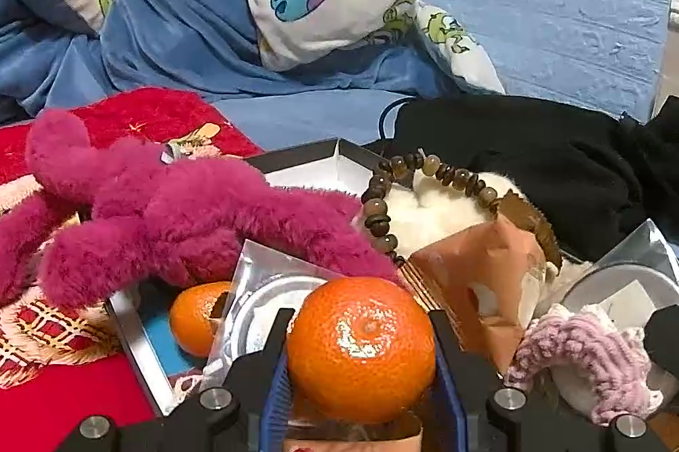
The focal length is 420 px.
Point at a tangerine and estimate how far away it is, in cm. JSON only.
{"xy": [360, 342], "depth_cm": 8.9}
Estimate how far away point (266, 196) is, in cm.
17.6
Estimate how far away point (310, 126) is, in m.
0.54
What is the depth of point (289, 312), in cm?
11.4
